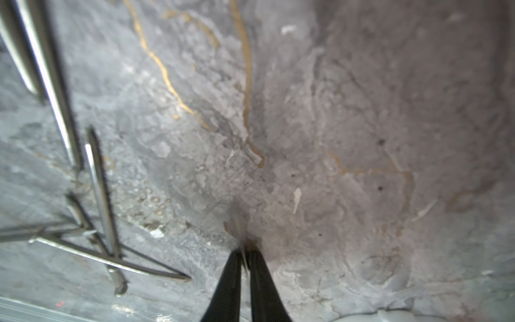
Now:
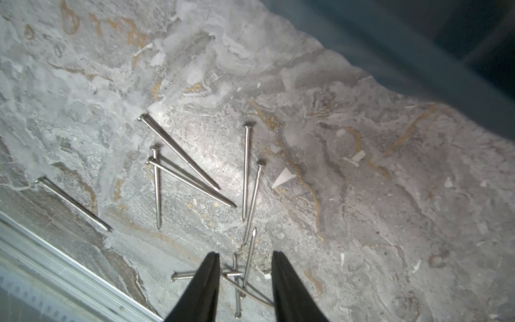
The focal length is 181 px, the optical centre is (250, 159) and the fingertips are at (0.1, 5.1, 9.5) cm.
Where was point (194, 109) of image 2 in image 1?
out of view
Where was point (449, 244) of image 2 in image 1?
[506, 168]
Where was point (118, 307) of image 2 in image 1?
out of view
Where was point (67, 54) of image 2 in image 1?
out of view
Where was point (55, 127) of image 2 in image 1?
out of view
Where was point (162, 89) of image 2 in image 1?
out of view
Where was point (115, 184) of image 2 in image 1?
out of view
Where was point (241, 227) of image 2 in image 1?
[51, 126]
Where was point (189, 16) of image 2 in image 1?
out of view
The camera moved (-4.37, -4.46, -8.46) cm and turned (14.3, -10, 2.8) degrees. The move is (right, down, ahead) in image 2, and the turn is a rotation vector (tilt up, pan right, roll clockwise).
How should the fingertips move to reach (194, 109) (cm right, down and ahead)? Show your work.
In image 1: out of view, so can't triangulate
Depth by eye ~ 12.2 cm
Right of the camera ~ -3.8 cm
Down from the camera ~ -3.2 cm
Offset = (right, down, depth) - fingertips = (-3.8, -3.2, 12.2) - (0.1, 5.1, 9.5) = (-3.9, -8.3, 2.7) cm
Would closing now pinch that exact spot? no
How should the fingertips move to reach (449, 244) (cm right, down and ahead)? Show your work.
In image 1: (506, 168)
Lens distortion: small
Corrected for the turn = (506, 168) rotated by (-14.3, 10, -2.8) degrees = (652, 208)
Shift in x = 652 - 449 = 203 px
Pixels from centre = 652 - 250 = 402 px
Depth = (focal length * move right - pixels from centre * move ahead) / shift = (181 * (-4.37) - 402 * (-8.46)) / 203 = (-790.97 - (-3400.92)) / 203 = 2609.95 / 203 = 12.9 cm
Right of the camera ~ 14.4 cm
Down from the camera ~ 5.6 cm
Offset = (right, down, depth) - fingertips = (14.4, 5.6, 12.9) - (0.1, 5.1, 9.5) = (14.3, 0.5, 3.4) cm
Would closing now pinch that exact spot? no
